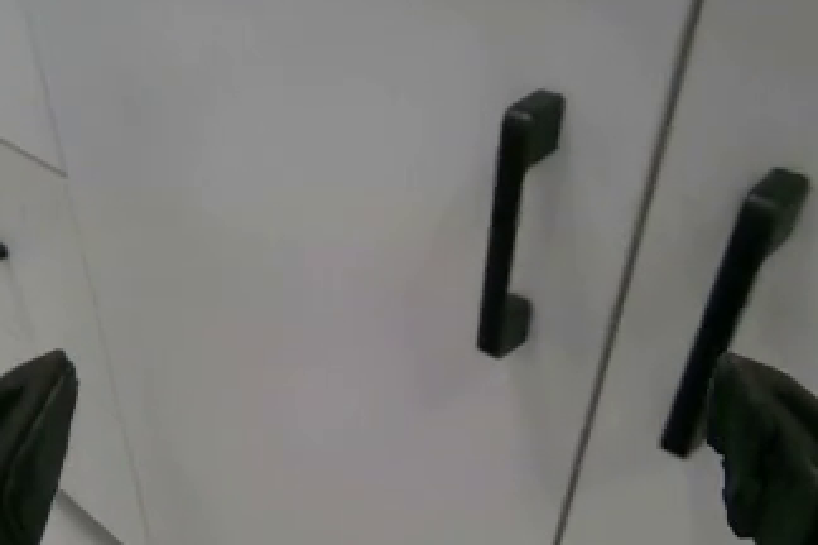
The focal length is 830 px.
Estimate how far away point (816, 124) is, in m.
0.21
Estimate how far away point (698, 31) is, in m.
0.23
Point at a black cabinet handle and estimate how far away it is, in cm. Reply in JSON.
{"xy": [773, 205], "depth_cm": 21.3}
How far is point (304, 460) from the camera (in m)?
0.53
